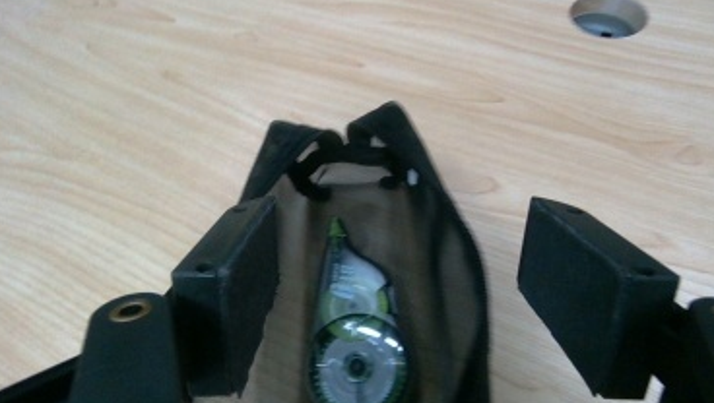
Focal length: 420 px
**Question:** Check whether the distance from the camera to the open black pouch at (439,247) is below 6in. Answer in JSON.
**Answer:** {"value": false}

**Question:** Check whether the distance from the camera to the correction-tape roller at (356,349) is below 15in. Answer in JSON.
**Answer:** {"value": true}

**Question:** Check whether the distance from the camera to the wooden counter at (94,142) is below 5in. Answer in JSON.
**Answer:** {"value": false}

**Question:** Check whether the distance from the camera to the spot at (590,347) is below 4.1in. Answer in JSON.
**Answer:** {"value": true}

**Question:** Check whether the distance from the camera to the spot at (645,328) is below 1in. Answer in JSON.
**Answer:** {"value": false}

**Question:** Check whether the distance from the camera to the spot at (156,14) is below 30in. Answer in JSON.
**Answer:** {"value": true}

